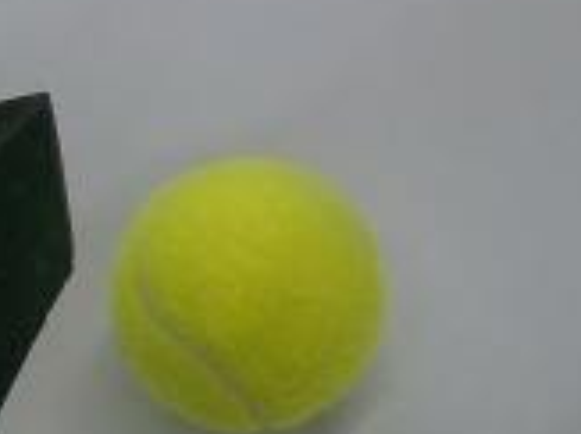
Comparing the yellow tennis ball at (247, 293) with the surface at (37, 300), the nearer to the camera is the surface at (37, 300).
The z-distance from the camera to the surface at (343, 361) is 6.8in.
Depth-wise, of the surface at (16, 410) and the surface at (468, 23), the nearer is the surface at (16, 410).
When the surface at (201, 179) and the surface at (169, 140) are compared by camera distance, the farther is the surface at (169, 140).
